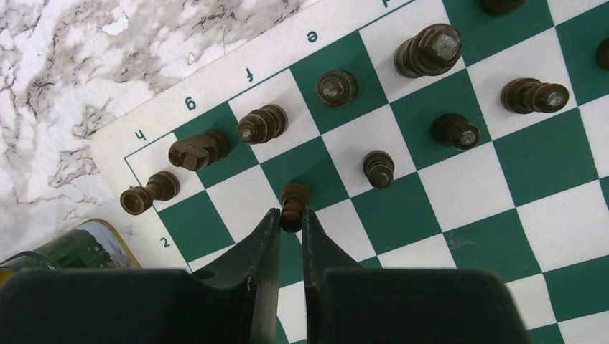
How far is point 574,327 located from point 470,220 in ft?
0.278

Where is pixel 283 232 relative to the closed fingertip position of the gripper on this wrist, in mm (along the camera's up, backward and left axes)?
(-14, -29, 7)

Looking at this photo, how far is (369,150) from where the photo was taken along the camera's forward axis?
0.158 meters

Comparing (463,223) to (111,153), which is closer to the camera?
(463,223)

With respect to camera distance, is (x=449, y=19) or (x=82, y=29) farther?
(x=82, y=29)

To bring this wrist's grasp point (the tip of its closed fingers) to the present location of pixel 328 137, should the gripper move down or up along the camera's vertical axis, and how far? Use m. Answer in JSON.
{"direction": "up", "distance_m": 0.038}

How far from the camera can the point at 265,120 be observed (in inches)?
5.21

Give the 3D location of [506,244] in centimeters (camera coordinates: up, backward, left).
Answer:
(-3.6, -16.0, -10.3)

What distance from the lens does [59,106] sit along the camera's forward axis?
0.594 ft

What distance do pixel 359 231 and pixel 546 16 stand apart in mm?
129

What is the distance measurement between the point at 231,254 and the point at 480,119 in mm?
127

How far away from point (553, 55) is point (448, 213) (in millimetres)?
84

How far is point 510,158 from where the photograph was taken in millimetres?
148

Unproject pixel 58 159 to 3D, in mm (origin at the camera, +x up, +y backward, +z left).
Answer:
(10, -192, 155)

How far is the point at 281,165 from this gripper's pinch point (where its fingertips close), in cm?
3.1

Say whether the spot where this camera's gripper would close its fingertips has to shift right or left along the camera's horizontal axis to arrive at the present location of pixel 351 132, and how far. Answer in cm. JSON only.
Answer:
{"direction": "right", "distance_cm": 2.9}

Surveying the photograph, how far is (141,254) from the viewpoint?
20.1 centimetres

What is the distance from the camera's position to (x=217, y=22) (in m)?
0.154

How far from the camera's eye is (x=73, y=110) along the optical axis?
18.0 centimetres

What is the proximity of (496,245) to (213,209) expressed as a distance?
0.156m

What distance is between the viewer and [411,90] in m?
0.147

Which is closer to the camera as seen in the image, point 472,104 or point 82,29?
point 472,104

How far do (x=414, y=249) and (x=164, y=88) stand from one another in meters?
0.162

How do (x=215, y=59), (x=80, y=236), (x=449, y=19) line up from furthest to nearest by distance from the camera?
(x=80, y=236)
(x=215, y=59)
(x=449, y=19)

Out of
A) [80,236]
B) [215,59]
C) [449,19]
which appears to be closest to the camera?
[449,19]

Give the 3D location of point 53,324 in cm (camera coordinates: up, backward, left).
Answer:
(-1.5, -3.1, 2.5)

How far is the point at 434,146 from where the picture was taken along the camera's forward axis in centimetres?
15.2
